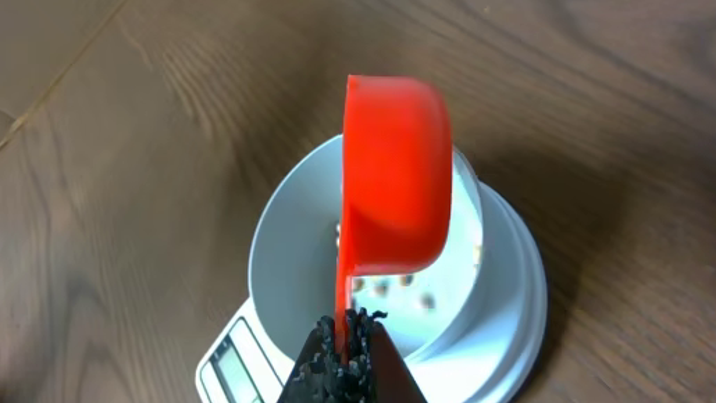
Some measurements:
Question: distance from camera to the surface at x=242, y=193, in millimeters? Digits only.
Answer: 391

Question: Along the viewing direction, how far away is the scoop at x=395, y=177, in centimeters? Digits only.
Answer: 10.3

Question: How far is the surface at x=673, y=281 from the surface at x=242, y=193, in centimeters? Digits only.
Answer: 30.7

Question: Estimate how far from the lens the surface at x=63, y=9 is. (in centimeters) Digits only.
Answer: 73.3

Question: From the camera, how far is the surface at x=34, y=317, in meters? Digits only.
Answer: 0.481

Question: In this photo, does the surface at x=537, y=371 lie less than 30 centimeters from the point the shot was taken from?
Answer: Yes.

